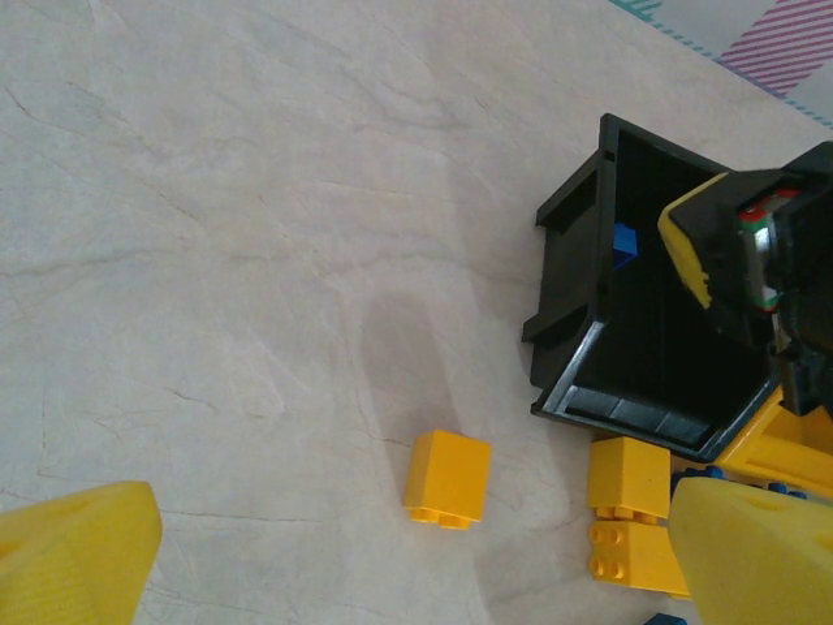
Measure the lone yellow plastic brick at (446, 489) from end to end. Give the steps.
Physical size ≈ 4.6 cm
Edge pixels: (441, 526), (454, 433)
Size in pixels = sqrt((454 - 441)^2 + (526 - 433)^2) = 94 px
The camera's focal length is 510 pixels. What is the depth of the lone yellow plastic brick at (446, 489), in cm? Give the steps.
Depth = focal length * physical size / size in pixels = 510 * 4.6 / 94 = 25.0 cm
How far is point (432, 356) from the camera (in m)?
0.303
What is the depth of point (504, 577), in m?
0.270
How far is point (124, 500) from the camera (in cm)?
8.3
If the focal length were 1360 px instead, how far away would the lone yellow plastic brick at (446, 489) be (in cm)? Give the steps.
Depth = focal length * physical size / size in pixels = 1360 * 4.6 / 94 = 66.6 cm
